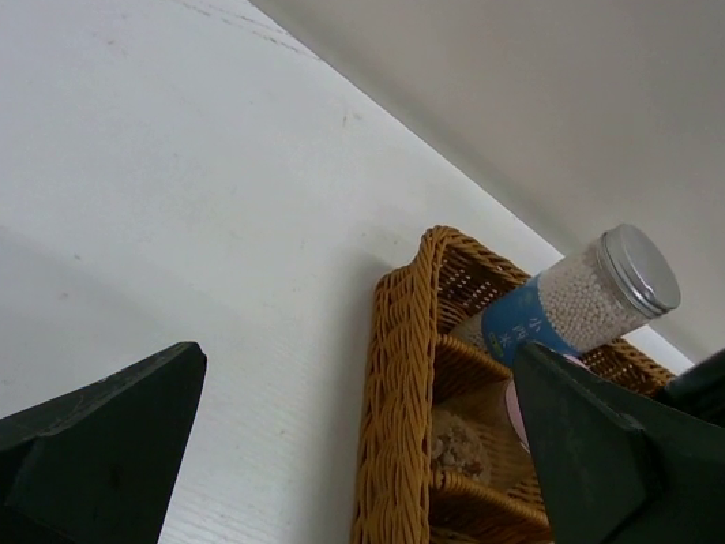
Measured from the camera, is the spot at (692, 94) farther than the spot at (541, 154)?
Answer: No.
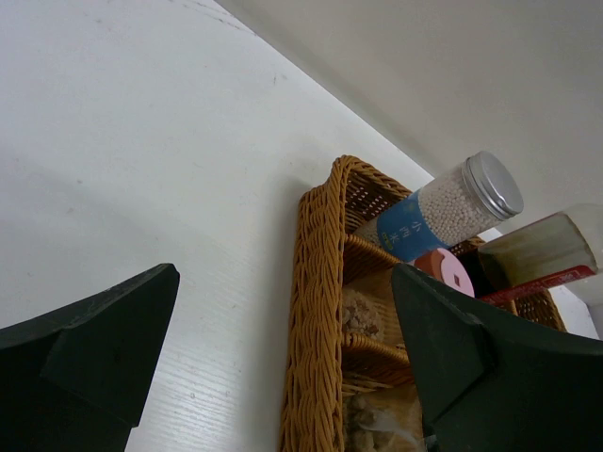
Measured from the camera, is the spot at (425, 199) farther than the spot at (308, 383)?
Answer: Yes.
